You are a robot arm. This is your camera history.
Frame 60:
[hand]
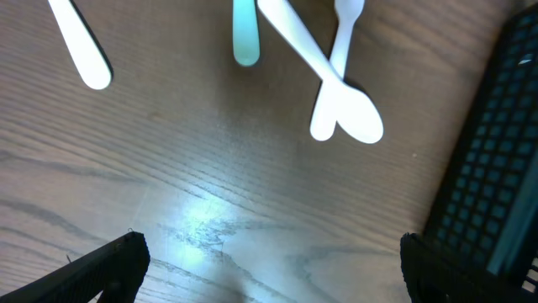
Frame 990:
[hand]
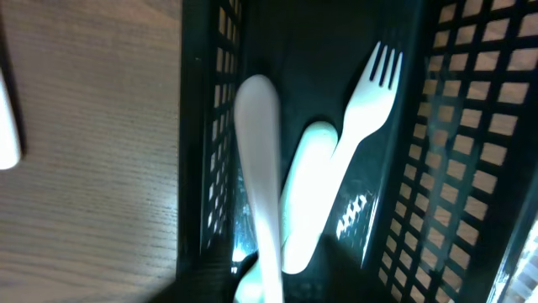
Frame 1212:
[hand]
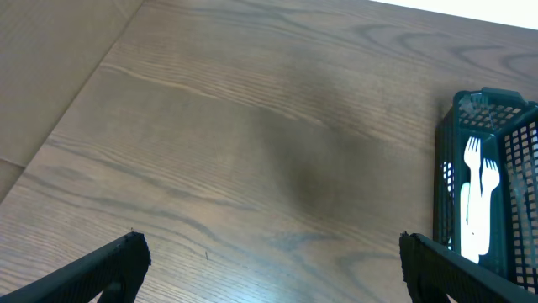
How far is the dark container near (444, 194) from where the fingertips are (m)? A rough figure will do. 0.41 metres
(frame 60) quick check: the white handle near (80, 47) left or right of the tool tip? left
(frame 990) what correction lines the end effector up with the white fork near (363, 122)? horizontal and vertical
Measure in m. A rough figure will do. right: 0.06 metres; up: 0.02 metres
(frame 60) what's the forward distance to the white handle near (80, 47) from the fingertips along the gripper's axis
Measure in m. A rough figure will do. 0.17 metres
